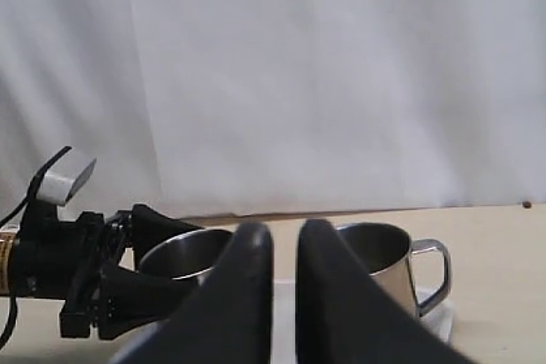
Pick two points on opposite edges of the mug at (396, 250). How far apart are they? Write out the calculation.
True span ≈ 7.8 cm
Opposite edges: (369, 223), (444, 297)
Span in the image = √((444 − 369)² + (297 − 223)²) = 105 px
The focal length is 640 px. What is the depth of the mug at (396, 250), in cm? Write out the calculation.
Distance = focal length × true span ÷ span in the image = 640 × 7.8 ÷ 105 = 47.5 cm
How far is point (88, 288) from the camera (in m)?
0.437
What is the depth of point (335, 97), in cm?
67.6
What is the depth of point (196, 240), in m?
0.506
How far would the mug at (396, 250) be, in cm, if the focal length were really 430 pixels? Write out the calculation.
Distance = focal length × true span ÷ span in the image = 430 × 7.8 ÷ 105 = 31.9 cm
